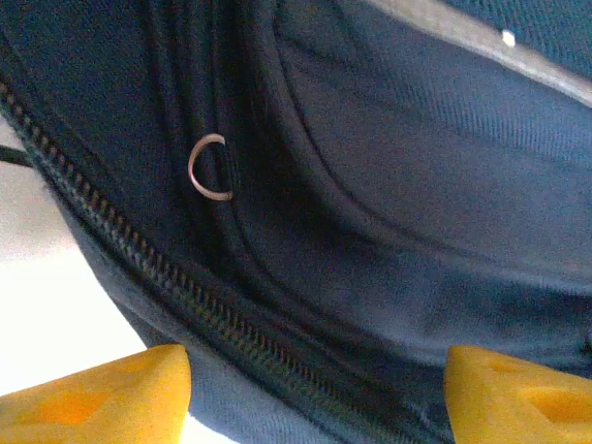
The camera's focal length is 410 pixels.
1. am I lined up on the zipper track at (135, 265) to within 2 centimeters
no
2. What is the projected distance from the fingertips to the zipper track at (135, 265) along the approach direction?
about 0.5 centimeters
